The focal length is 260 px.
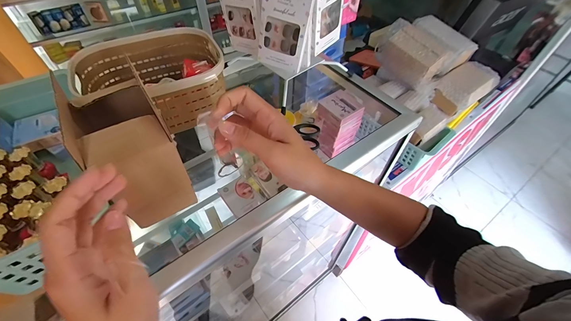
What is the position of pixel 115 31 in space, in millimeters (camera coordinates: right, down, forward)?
(-964, -730, 1473)

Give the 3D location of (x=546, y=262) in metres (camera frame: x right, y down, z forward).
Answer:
(1.342, 0.521, 1.333)

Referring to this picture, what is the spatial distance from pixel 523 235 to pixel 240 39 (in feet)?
5.83

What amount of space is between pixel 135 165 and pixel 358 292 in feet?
4.09

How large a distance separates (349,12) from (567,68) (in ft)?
5.59

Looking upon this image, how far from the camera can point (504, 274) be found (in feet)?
0.79

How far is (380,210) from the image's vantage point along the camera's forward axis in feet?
1.04

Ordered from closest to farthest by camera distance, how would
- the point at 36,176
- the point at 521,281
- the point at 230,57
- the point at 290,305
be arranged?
the point at 521,281
the point at 36,176
the point at 230,57
the point at 290,305

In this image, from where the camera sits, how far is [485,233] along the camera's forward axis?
1453mm

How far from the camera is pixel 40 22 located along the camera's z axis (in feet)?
4.15

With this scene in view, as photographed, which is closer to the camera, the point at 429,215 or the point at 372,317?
the point at 429,215

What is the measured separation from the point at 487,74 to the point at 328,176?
2.219 feet

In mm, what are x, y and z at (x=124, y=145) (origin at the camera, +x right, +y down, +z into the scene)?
(-154, -15, 248)

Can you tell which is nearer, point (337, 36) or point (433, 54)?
point (337, 36)

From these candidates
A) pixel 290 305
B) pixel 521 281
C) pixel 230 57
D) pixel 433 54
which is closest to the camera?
pixel 521 281

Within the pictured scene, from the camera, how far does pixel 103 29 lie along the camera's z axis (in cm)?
145.9

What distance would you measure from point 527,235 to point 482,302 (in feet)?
5.33

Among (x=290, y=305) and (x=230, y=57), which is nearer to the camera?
(x=230, y=57)

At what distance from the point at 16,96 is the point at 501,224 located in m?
1.97

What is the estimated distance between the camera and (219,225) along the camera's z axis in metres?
0.80

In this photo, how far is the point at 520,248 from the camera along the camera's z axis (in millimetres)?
1396

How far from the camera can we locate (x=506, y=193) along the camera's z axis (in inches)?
59.89

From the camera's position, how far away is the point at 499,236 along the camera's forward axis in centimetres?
142.9
